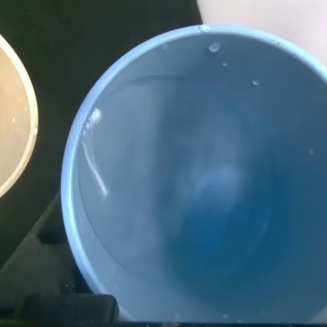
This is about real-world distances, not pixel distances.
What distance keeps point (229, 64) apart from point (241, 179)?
0.05 metres

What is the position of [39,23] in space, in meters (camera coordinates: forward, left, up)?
(0.220, 0.089, 0.102)

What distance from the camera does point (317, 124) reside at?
3.42 inches

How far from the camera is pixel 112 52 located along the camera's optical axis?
262 mm

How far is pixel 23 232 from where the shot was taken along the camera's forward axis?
223 mm

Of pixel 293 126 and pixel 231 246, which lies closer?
pixel 293 126

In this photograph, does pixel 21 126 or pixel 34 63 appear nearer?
pixel 21 126

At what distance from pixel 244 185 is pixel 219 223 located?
0.02m

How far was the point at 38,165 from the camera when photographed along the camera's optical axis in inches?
8.85

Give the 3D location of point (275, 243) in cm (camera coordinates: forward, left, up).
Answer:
(10.6, -4.2, -2.9)

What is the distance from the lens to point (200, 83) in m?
0.10

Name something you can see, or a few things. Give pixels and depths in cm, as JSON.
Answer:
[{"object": "periwinkle-blue cup", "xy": [223, 177], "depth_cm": 12.2}]

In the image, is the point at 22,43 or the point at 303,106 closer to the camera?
the point at 303,106

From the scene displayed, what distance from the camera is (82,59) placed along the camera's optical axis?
0.24m

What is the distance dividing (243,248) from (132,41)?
0.732 feet

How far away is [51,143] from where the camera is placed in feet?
0.75

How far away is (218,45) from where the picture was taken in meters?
0.08
